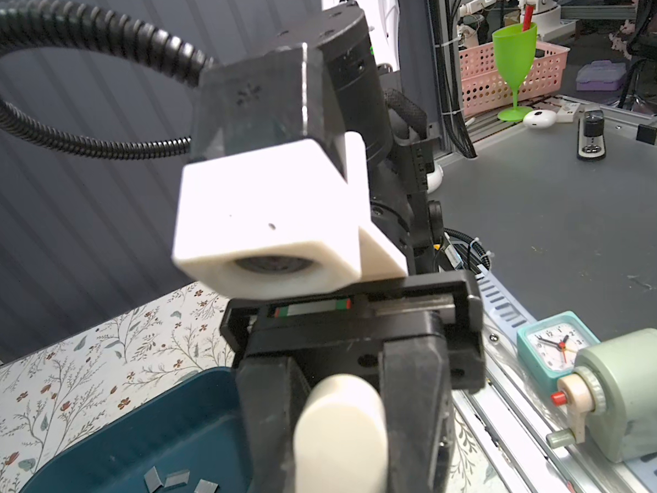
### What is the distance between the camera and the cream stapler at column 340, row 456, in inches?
3.3 inches

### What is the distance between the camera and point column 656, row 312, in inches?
14.8 inches

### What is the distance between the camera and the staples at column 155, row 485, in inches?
15.7 inches

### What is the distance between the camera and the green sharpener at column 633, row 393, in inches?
9.9 inches

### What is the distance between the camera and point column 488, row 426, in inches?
13.8 inches

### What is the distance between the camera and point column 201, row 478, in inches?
15.5 inches

